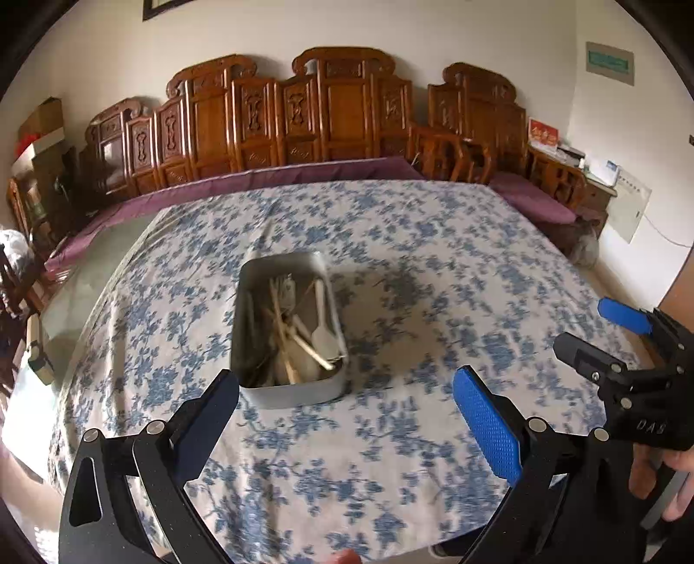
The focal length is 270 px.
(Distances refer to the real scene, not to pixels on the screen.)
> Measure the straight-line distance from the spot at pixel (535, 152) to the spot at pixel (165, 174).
215.2 centimetres
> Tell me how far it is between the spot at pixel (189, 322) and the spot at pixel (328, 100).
124.7 centimetres
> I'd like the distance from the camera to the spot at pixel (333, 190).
67.6 centimetres
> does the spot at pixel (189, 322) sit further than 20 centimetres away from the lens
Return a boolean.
true
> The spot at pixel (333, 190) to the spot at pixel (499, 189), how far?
78.8 centimetres
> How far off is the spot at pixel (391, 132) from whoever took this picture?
118.6 centimetres
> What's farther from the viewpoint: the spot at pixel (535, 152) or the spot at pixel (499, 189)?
the spot at pixel (535, 152)
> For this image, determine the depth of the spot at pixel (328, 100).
106.7 centimetres
